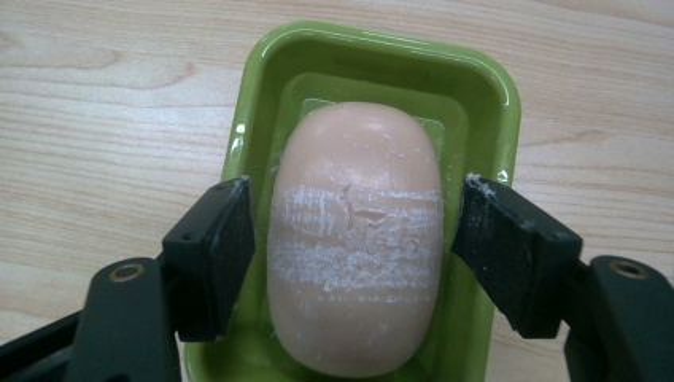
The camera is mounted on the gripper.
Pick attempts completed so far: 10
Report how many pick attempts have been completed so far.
10 pick attempts
Need to know if the point at (123,48) is further from the camera than the point at (194,314). (yes/no)
Yes.
Camera-wise, the peach oval soap bar seen at (355,239) or the green rectangular soap dish seen at (477,88), which is closer?
peach oval soap bar
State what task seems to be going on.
Picking up or placing a soap bar
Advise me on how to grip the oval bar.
Grip it gently by its two long sides, since it looks smooth and could slip or get scraped.
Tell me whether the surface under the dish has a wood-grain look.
Yes, the surface has a light wood-grain look.
